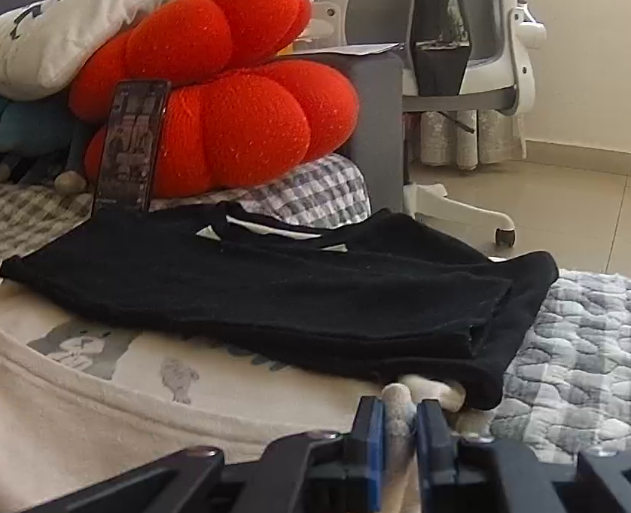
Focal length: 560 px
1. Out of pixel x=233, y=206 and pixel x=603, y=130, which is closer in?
pixel x=233, y=206
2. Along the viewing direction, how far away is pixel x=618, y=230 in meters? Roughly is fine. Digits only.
1.5
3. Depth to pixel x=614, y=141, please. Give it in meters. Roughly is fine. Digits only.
2.0
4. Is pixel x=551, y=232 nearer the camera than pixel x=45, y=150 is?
no
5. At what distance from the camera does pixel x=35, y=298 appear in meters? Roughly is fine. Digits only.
0.4
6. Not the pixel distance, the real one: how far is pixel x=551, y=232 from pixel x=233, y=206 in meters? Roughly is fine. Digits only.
1.2
